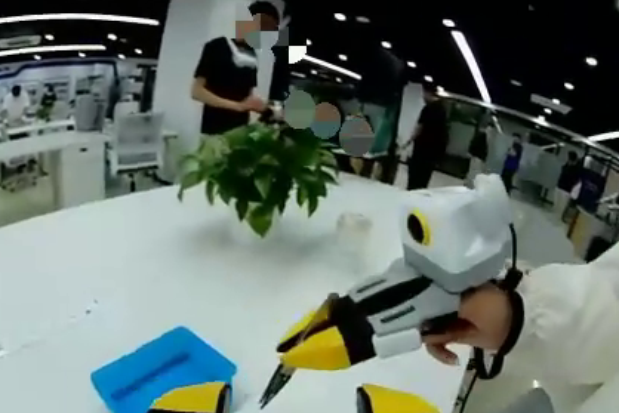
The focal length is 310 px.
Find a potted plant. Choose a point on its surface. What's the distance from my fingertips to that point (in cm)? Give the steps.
Where the fingertips would meet: pixel (307, 380), depth ≈ 11.6 cm
Potted plant: pixel (252, 168), depth ≈ 66.8 cm
Forward = object depth - fingertip depth = 66.8 - 11.6 = 55.2 cm
Right of the fingertips ≈ -10.3 cm
Down from the fingertips ≈ -20.2 cm
Total distance = sqrt(forward^2 + right^2 + down^2) = sqrt(55.2^2 + (-10.3)^2 + (-20.2)^2) = 59.7 cm
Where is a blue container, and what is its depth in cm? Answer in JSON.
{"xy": [176, 360], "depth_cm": 41.9}
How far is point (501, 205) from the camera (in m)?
0.17
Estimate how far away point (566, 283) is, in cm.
19.2
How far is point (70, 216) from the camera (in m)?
0.80
